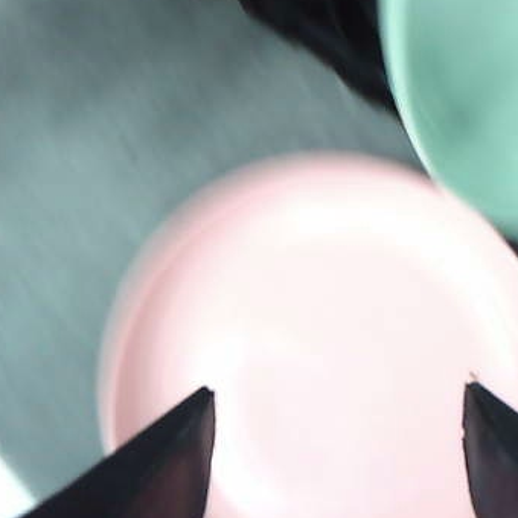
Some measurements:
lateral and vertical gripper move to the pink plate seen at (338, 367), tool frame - Right: 0.001 meters, down: 0.102 meters.
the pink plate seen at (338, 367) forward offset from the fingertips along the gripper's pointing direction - 0.180 meters.
